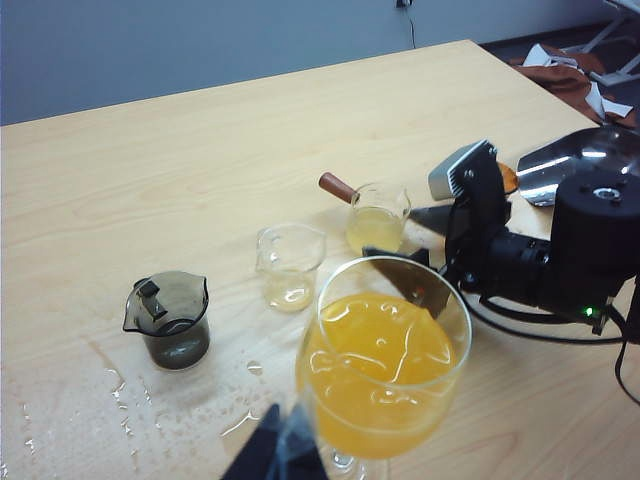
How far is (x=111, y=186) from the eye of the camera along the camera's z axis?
1.666 feet

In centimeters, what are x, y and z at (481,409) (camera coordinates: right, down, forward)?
(12.6, 13.8, 37.5)

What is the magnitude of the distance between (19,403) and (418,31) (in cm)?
234.0

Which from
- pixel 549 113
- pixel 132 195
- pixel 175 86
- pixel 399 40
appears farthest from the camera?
pixel 399 40

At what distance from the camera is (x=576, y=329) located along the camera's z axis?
437 millimetres

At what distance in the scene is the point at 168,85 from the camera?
1731 millimetres

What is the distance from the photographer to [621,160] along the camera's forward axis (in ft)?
1.904

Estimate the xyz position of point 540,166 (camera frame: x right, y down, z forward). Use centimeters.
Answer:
(26.7, -9.4, 57.5)

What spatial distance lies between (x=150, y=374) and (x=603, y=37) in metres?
3.474

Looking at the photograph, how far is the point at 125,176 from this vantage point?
0.521 meters

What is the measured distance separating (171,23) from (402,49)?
1163 millimetres

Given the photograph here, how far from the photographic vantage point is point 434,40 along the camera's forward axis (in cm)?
236.0

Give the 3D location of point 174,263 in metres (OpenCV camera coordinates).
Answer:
(-0.151, 0.022, 0.444)

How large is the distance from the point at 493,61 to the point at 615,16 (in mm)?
3066

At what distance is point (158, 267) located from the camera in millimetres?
440

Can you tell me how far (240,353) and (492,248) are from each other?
0.226 m

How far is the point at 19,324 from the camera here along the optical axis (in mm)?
385

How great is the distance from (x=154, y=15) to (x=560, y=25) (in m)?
2.533

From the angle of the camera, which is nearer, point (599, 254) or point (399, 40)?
point (599, 254)

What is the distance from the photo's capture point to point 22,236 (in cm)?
45.0

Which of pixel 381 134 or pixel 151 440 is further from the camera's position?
pixel 381 134

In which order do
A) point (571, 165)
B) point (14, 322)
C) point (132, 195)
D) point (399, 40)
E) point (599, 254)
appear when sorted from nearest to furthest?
point (599, 254) → point (14, 322) → point (132, 195) → point (571, 165) → point (399, 40)

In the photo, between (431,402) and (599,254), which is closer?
(431,402)
